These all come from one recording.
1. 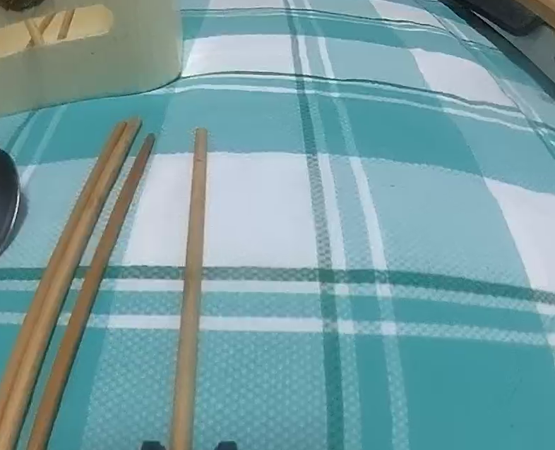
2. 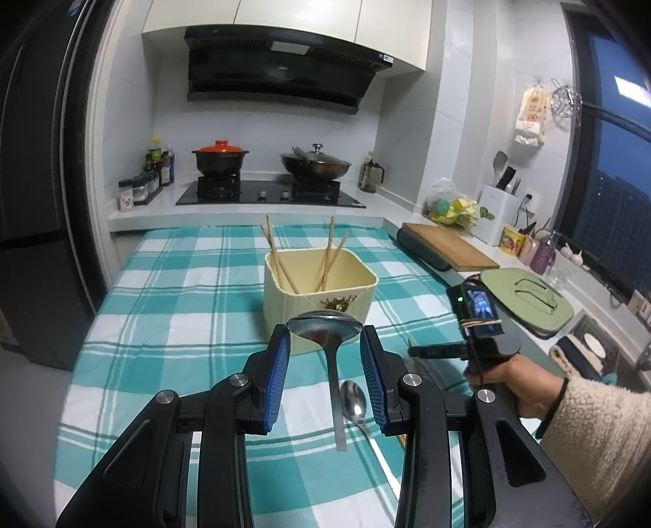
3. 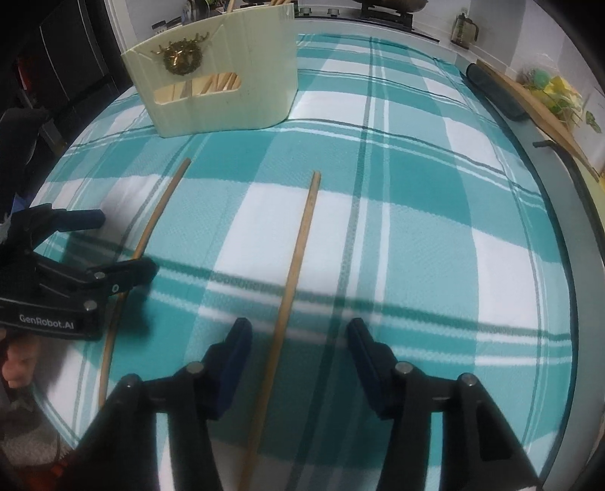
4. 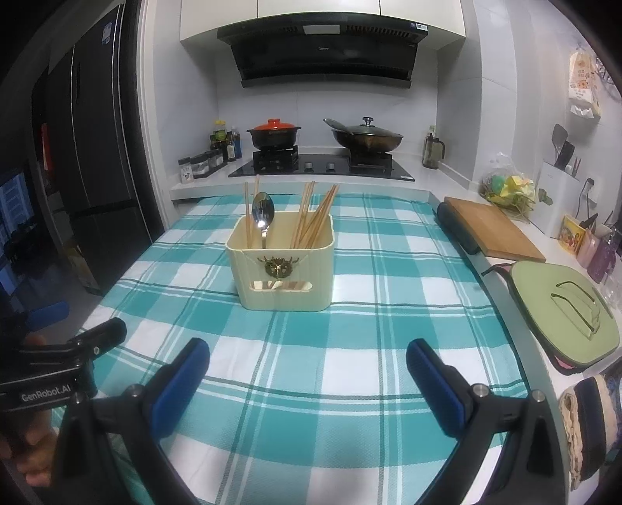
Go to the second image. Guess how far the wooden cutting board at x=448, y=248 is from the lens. 71.0 cm.
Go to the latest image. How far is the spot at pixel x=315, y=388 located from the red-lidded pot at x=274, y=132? 98.3 cm.
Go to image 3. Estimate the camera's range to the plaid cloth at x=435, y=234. 14.4 cm.
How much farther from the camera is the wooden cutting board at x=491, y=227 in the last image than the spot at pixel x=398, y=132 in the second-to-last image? 28.1 cm.
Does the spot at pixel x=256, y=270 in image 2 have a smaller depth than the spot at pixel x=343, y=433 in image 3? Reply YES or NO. NO.
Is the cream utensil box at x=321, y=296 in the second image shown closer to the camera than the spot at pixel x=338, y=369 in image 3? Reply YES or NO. NO.
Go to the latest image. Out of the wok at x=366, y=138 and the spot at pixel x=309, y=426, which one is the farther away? The wok at x=366, y=138.
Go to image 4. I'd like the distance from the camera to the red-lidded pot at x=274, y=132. 90.6 cm.
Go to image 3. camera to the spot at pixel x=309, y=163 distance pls 17.6 cm.
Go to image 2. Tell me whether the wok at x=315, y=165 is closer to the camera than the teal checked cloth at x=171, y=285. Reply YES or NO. NO.
